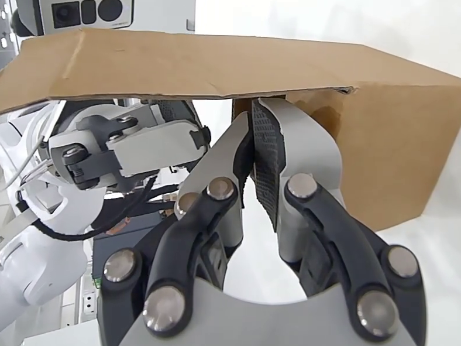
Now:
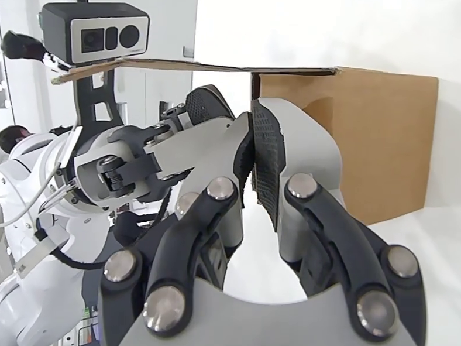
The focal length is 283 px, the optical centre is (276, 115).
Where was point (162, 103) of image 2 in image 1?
hidden
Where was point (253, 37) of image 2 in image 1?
[250, 2]
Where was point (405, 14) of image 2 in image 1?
out of view
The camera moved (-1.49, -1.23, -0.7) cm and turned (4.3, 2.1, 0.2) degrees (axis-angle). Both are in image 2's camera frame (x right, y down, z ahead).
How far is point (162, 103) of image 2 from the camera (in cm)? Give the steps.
In image 1: hidden, so can't triangulate
Estimated depth ≈ 88.9 cm
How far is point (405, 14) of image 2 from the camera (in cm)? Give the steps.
In image 1: out of view, so can't triangulate
Estimated depth ≈ 17.7 cm
